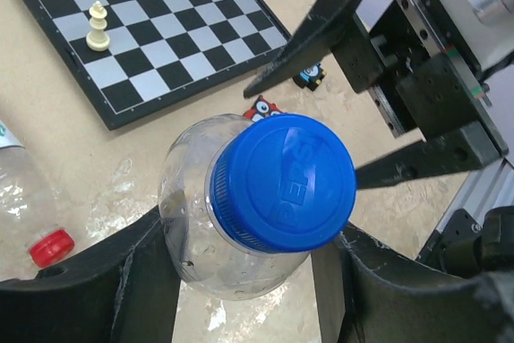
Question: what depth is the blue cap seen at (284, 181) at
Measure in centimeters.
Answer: The camera is separated from the blue cap seen at (284, 181) by 8.1 centimetres.

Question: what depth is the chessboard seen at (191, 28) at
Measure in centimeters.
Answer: The camera is separated from the chessboard seen at (191, 28) by 48.0 centimetres.

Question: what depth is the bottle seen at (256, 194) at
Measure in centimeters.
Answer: The camera is separated from the bottle seen at (256, 194) by 7.9 centimetres.

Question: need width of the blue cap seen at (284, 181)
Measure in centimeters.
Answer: A grasp on the blue cap seen at (284, 181) requires a jaw opening of about 3.7 centimetres.

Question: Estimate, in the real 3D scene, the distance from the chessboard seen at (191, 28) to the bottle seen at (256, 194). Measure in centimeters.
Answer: In the real scene, the chessboard seen at (191, 28) and the bottle seen at (256, 194) are separated by 44.7 centimetres, point to point.

